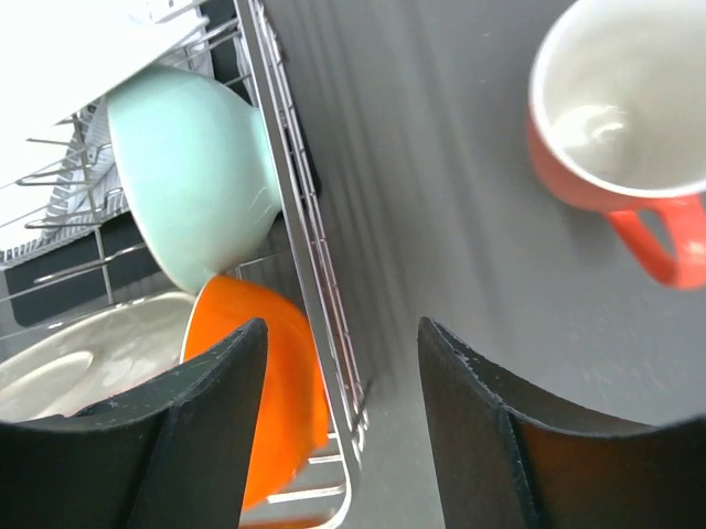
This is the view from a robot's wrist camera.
### In this wrist-cam shot, is the orange mug at [618, 121] on the left or the right side of the fingers?
right

### What's the approach-axis offset to the orange mug at [618, 121] from the fingertips?
134 millimeters

